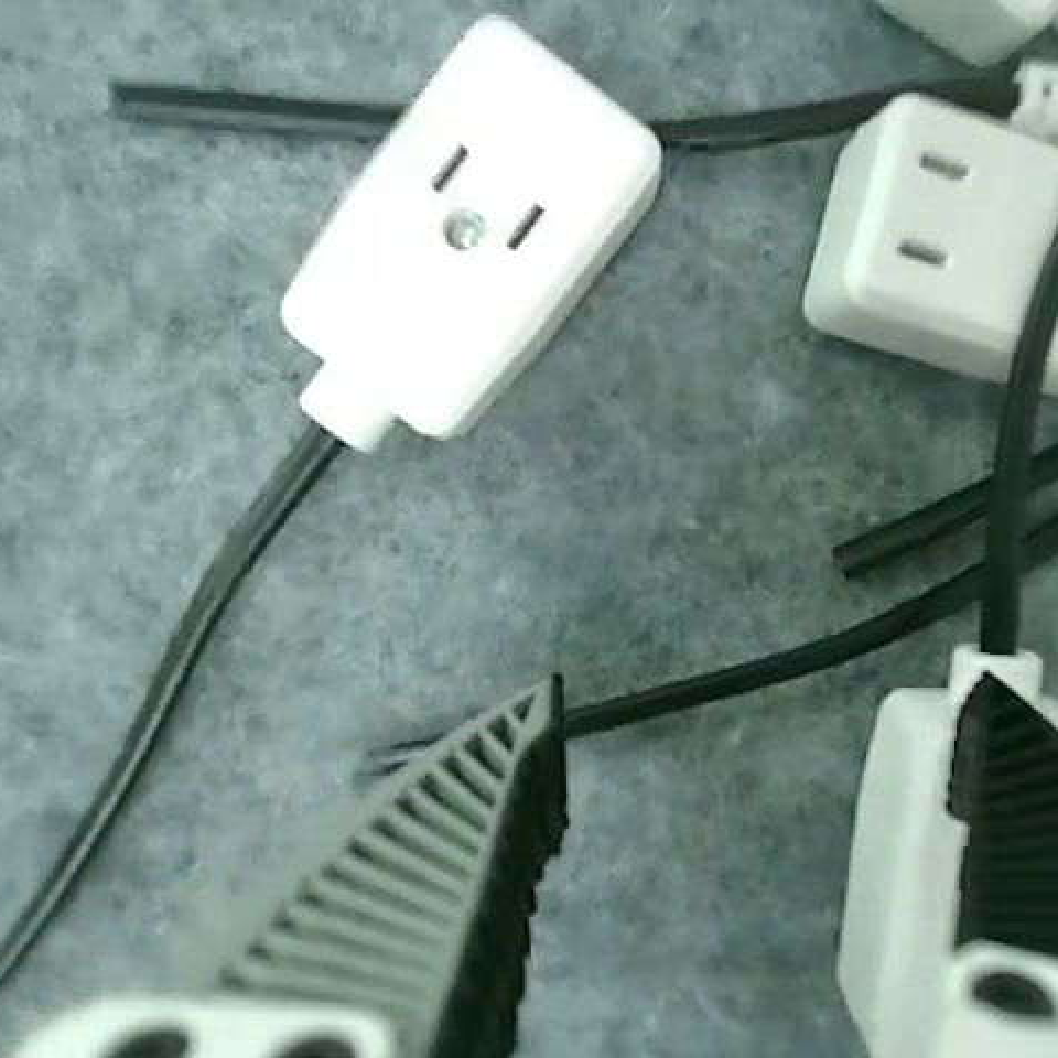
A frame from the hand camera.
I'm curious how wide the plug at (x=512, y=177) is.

About 0.026 m

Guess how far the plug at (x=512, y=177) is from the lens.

About 0.108 m

